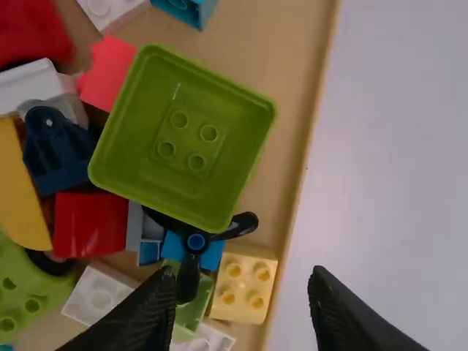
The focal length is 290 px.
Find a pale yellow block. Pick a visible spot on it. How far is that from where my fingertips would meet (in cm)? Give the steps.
Where the fingertips would meet: at (241, 281), depth ~ 9.5 cm
Pale yellow block: at (245, 282), depth ~ 16.1 cm
Ahead = object depth - fingertip depth = 16.1 - 9.5 = 6.6 cm
Right of the fingertips ~ 0.2 cm
Down from the fingertips ~ 2.5 cm
Total distance = sqrt(ahead**2 + right**2 + down**2) = sqrt(6.6**2 + 0.2**2 + 2.5**2) = 7.1 cm
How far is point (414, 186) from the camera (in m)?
0.186
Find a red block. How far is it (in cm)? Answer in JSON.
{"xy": [90, 224], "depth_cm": 14.1}
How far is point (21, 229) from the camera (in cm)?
13.5
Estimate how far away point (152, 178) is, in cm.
14.1
